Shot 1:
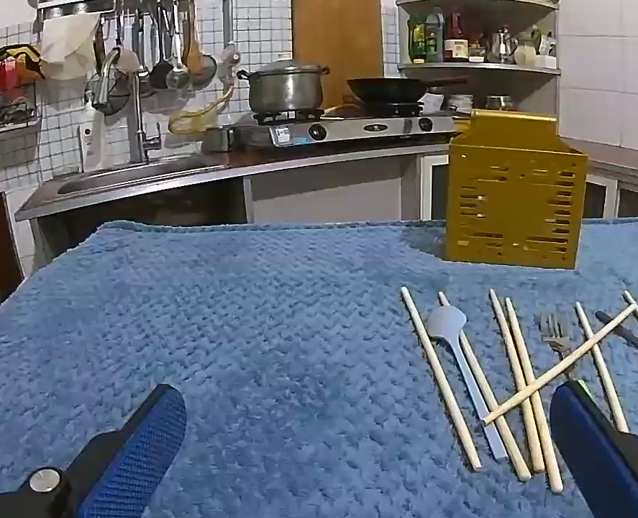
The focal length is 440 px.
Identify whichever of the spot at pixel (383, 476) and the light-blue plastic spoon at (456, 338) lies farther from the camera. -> light-blue plastic spoon at (456, 338)
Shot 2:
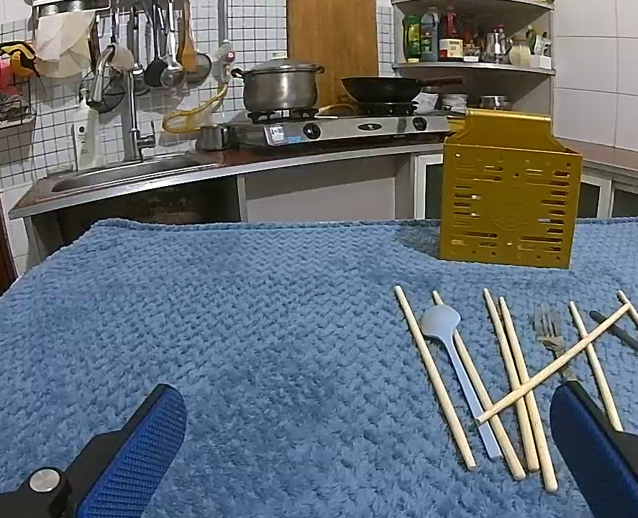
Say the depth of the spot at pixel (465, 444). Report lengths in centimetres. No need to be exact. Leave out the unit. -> 22
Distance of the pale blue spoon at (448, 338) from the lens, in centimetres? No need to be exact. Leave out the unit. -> 32
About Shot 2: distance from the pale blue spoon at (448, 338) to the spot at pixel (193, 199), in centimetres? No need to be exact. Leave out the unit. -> 104
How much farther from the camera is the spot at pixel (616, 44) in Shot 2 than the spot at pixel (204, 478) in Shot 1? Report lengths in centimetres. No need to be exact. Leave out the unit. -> 119
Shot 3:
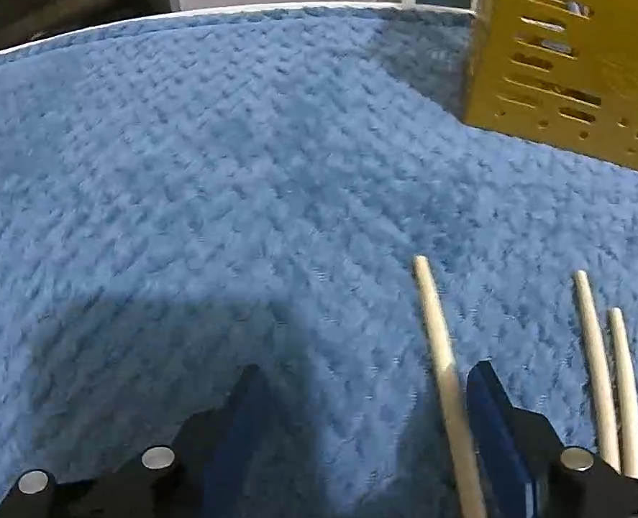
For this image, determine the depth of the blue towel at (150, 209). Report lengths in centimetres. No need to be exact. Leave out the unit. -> 17
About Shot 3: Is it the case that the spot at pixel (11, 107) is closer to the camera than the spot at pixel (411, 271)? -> No
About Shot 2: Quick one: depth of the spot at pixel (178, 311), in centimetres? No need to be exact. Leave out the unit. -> 39
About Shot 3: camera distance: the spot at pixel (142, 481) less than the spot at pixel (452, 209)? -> Yes
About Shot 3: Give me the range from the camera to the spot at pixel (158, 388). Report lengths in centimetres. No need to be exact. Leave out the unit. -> 13
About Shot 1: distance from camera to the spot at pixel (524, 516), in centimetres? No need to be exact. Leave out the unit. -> 17
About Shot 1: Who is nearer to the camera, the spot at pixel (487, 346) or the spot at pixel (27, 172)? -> spot at pixel (487, 346)
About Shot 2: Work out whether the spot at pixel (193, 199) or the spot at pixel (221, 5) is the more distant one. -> spot at pixel (221, 5)
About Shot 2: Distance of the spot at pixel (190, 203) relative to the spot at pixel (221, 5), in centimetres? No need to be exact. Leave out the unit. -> 86
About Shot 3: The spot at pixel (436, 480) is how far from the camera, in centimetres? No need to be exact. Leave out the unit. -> 11
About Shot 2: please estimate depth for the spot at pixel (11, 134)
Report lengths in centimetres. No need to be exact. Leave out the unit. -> 128
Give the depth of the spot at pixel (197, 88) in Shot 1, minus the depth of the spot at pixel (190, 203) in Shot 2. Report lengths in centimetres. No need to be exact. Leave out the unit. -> 33
